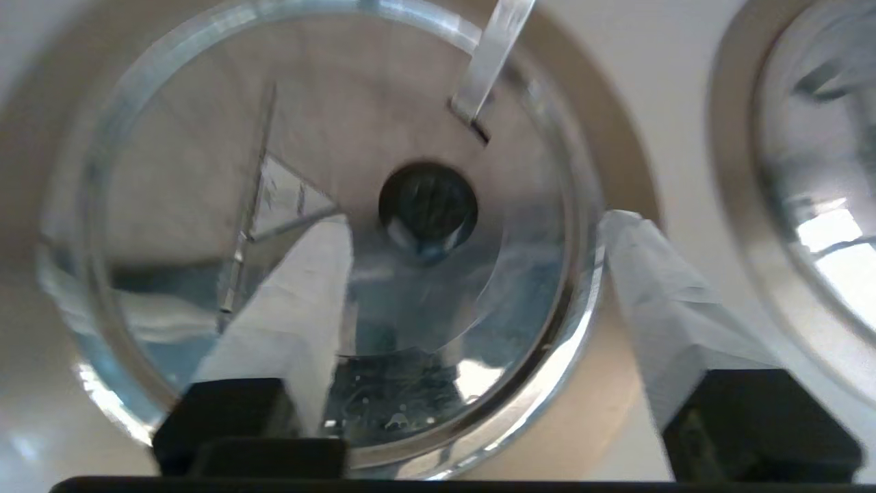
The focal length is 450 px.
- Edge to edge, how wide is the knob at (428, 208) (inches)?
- Close to 1.7 in.
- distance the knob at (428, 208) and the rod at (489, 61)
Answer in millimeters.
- 83 mm
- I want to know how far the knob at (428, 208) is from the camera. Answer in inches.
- Roughly 7.7 in.
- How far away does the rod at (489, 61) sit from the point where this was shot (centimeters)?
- Depth: 21.8 cm.
